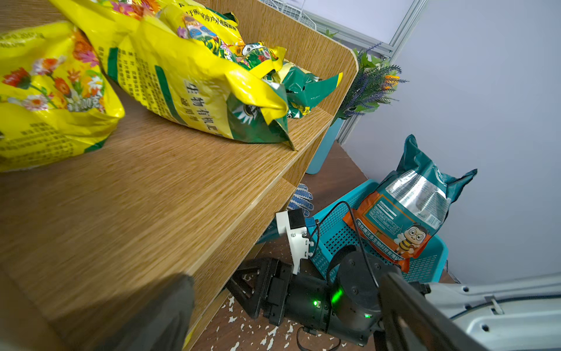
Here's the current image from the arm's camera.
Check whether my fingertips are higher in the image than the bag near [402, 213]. No
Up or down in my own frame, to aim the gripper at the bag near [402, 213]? Down
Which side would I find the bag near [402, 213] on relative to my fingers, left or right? Right
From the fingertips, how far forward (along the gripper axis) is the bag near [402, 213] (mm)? 296 mm
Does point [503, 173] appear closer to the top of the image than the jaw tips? Yes
